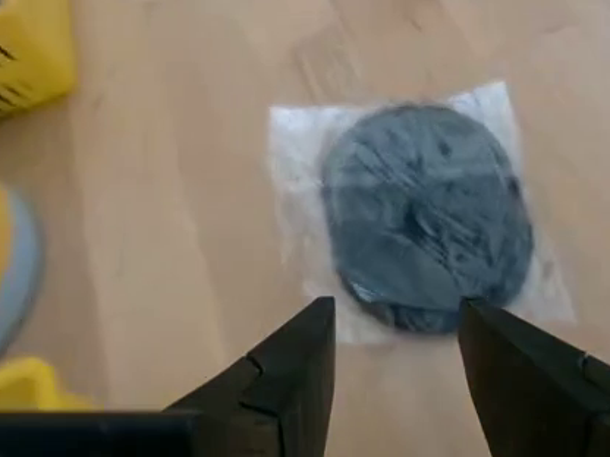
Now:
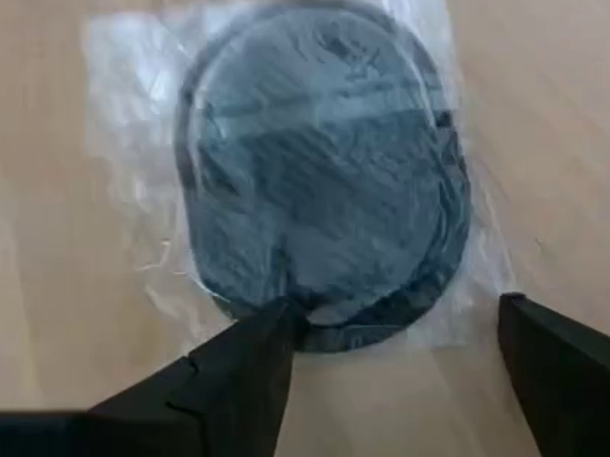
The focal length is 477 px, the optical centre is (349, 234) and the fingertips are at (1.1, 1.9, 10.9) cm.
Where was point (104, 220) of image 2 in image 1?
[268, 226]
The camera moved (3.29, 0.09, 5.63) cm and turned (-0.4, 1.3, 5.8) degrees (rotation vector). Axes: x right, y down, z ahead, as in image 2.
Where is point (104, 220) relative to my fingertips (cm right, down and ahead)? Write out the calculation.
In image 1: (268, 226)
Lens distortion: small
Without the rotation = (268, 226) rotated by (0.4, -1.3, -5.8) degrees = (256, 231)
Disparity in x = 256 - 104 = 152 px
Pixels from centre = 256 - 349 = -93 px
Depth = (focal length * move right - pixels from centre * move ahead) / disparity = (477 * 3.29 - (-93) * 5.63) / 152 = (1569.33 - (-523.59)) / 152 = 2092.92 / 152 = 13.8 cm
Right of the camera = (x - centre x) * depth / focal length = (104 - 349) * 13.8 / 477 = -7.1 cm
Down from the camera = (y - centre y) * depth / focal length = (220 - 234) * 13.8 / 477 = -0.4 cm
Offset = (right, down, depth) - fingertips = (-7.1, -0.4, 13.8) - (1.1, 1.9, 10.9) = (-8.2, -2.3, 2.9) cm
Would closing now pinch that exact spot? no
